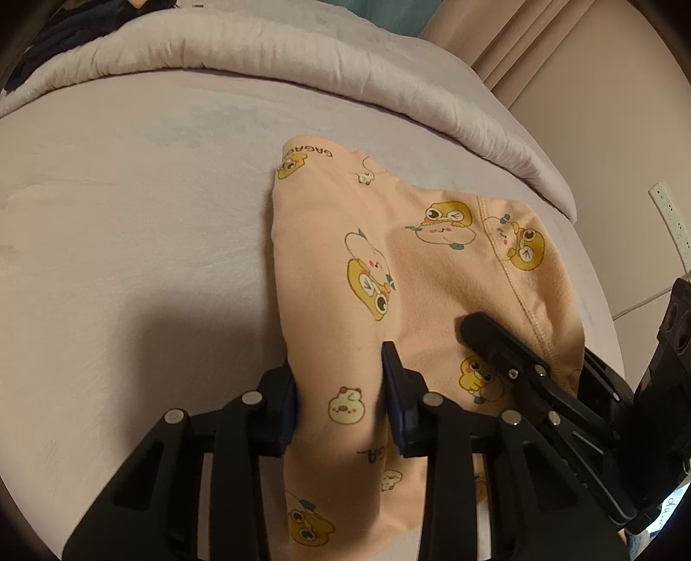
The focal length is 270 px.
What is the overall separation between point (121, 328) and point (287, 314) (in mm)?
86

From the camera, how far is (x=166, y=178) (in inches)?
5.31

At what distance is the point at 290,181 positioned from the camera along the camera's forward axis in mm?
150

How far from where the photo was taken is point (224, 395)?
0.105 m

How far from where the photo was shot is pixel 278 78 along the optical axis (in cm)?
24.4

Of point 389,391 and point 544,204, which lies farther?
point 544,204

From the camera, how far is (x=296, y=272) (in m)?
0.116

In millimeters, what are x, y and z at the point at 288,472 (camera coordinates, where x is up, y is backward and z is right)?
(-76, -85, -23)

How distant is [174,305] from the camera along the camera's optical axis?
11.1 cm

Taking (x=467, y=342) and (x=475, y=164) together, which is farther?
(x=475, y=164)

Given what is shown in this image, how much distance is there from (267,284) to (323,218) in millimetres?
46

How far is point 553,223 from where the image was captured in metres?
0.457

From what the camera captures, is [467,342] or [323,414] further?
[467,342]

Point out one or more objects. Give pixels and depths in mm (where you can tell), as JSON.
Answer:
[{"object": "power strip", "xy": [669, 215]}, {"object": "lilac bed sheet", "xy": [129, 237], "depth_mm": 108}]

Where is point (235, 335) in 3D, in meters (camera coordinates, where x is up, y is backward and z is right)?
(-0.026, -0.120, -0.054)

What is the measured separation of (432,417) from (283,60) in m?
0.349

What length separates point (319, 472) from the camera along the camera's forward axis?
8.0 centimetres

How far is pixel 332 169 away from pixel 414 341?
12.1 centimetres
